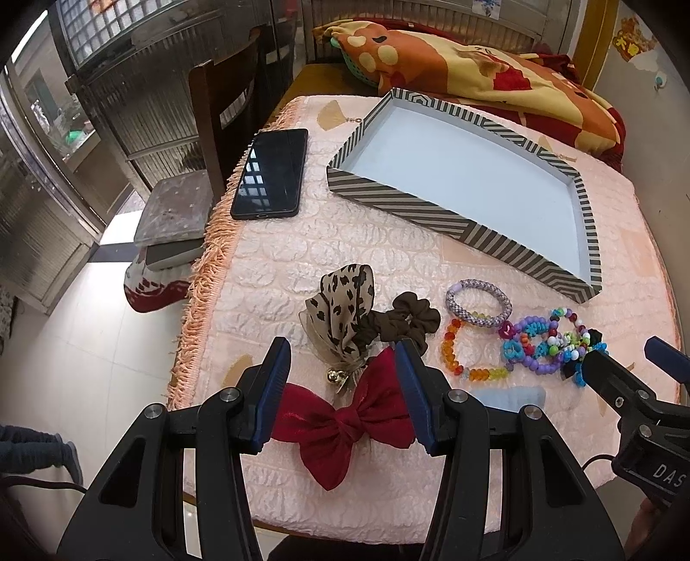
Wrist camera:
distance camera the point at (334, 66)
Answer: 19.0 inches
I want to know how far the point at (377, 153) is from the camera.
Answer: 11.8 inches
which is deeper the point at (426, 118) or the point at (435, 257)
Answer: The point at (426, 118)
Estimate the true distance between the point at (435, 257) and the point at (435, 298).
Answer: 1.6 inches
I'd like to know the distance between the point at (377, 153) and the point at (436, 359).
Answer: 9.7 inches
